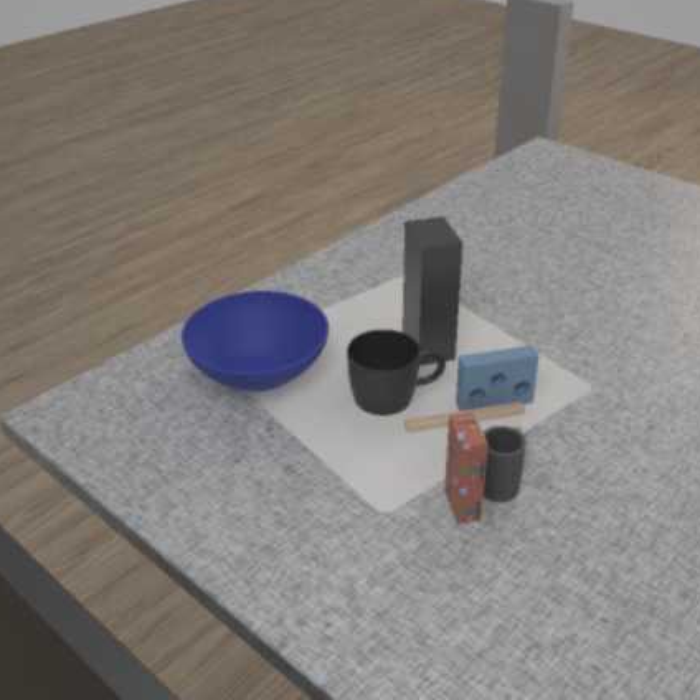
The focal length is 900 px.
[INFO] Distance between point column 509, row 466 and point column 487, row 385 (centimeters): 15.0 centimeters
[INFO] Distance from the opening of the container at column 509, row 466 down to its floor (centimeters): 6.4 centimeters
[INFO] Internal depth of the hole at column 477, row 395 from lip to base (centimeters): 1.4 centimeters
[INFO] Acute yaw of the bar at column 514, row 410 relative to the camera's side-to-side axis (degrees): 12°
